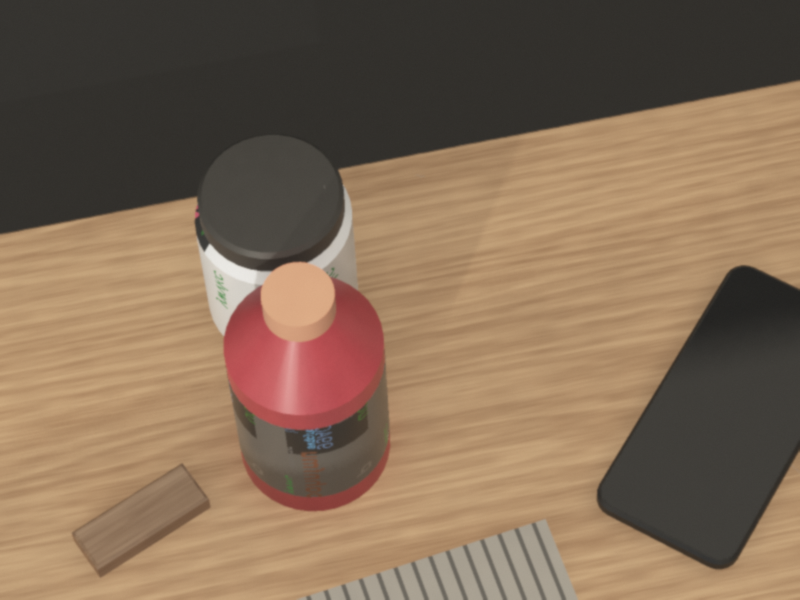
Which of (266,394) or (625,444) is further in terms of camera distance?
(625,444)

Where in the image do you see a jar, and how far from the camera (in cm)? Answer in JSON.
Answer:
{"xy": [270, 218], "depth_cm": 112.5}

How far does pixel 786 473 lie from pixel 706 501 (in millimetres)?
41

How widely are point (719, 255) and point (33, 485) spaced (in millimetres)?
334

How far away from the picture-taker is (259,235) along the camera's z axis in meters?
1.121

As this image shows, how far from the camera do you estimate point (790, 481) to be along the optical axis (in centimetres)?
116.2

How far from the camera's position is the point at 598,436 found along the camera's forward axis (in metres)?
1.176

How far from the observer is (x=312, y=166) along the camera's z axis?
1137 mm

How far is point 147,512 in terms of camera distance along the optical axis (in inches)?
45.27

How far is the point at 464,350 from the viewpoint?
1199 mm

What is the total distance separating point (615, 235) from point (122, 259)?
23.2cm

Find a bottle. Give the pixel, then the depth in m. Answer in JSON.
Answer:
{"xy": [308, 388], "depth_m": 1.073}

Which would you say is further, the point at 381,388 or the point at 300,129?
the point at 300,129

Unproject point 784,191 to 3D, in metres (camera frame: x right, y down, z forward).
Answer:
(0.182, -0.051, 1.236)

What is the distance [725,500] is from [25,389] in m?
0.321

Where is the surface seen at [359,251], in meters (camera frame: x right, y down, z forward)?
(-0.019, -0.023, 1.226)

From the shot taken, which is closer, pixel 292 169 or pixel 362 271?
pixel 292 169

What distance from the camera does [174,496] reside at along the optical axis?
1153mm

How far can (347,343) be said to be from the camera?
1076mm
